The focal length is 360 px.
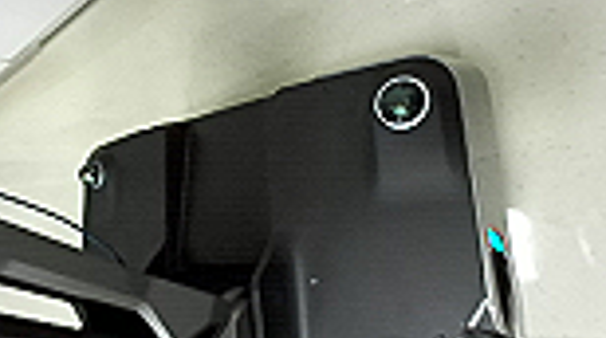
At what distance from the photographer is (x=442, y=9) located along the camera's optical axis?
2.010ft

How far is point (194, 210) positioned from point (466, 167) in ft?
1.29

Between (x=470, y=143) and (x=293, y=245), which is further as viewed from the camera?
(x=293, y=245)

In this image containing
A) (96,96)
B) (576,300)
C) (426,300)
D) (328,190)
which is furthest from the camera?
(96,96)

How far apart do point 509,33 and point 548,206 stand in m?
0.27

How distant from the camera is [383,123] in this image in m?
0.37

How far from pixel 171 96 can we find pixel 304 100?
634 millimetres

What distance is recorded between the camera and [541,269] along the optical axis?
0.55 meters

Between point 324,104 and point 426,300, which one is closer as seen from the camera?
point 426,300

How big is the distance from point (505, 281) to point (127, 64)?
105.9 centimetres

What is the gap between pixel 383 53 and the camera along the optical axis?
0.66 meters

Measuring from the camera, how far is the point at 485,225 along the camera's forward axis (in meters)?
0.34

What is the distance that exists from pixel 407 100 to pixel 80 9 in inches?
48.33

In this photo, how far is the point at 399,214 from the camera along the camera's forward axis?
35.6 centimetres

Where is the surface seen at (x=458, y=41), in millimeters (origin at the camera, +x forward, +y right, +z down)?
(600, 258, -213)

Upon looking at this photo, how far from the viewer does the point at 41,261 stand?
25.3cm

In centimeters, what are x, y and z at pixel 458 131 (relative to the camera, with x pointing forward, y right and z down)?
(33.9, 14.6, -3.5)

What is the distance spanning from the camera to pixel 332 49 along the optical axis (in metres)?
0.71

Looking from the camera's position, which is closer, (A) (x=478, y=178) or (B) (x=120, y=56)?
(A) (x=478, y=178)

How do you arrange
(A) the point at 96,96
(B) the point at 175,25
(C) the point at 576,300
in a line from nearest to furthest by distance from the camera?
1. (C) the point at 576,300
2. (B) the point at 175,25
3. (A) the point at 96,96

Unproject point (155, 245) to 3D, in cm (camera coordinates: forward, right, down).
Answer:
(53.9, -22.7, 11.8)

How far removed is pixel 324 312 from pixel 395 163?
0.18 m

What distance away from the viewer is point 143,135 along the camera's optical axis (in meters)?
0.59
